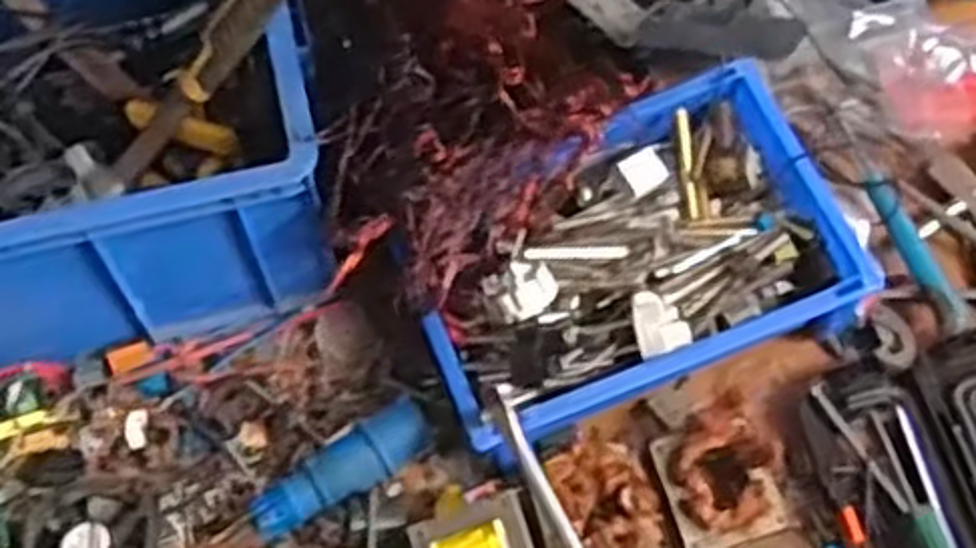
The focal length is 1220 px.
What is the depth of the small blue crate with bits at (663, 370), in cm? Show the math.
Edges: (426, 348), (831, 186)
Physical size ≈ 32.4 cm
Apparent size = √((831 - 426)² + (348 - 186)²) = 436 px
Depth = focal length × physical size / apparent size = 1220 × 32.4 / 436 = 90.7 cm
